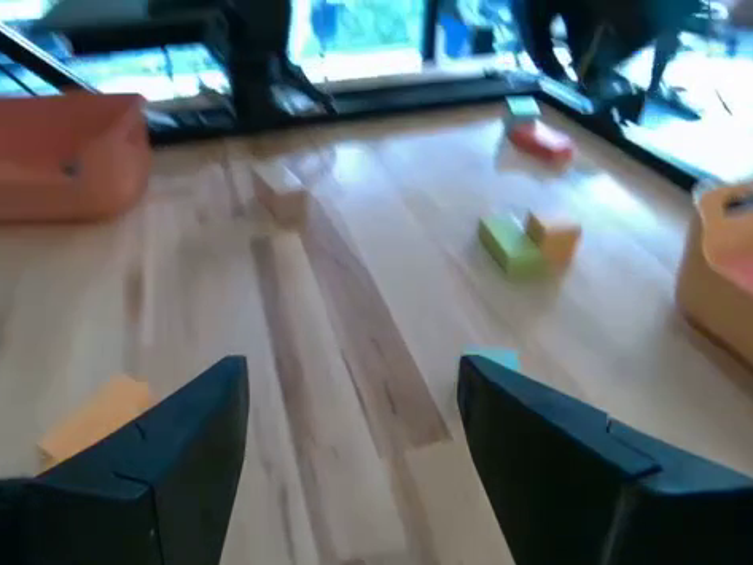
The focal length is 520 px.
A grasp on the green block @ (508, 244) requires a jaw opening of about 3 centimetres.
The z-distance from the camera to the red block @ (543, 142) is 54 centimetres.
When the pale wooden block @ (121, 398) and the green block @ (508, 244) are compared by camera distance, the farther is the green block.
